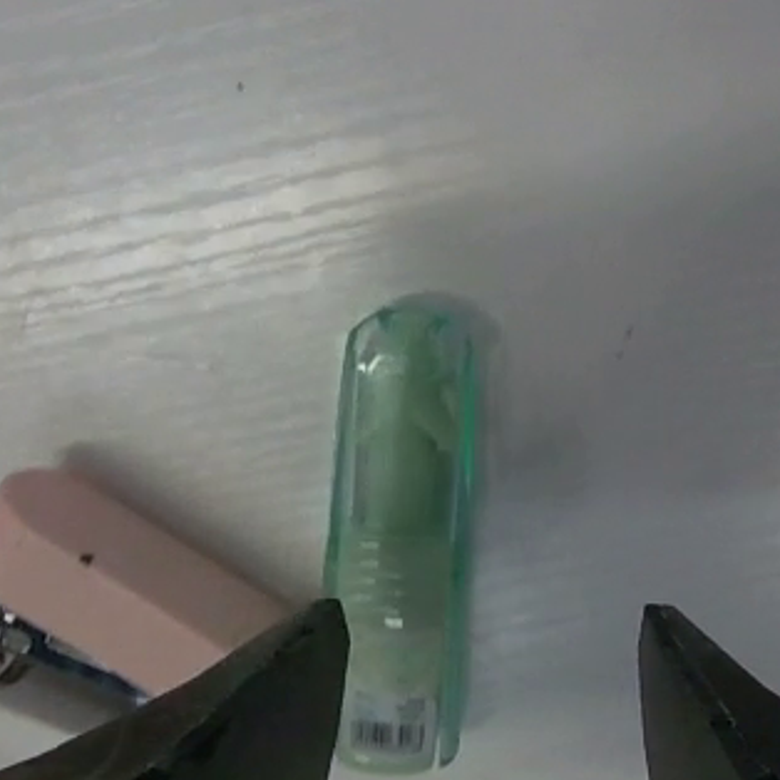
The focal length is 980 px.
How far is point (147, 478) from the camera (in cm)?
17.1
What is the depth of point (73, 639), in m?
0.157
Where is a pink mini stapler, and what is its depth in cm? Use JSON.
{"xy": [115, 607], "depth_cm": 15.4}
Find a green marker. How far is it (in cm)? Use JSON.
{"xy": [408, 396], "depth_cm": 15.6}
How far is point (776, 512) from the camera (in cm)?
17.0
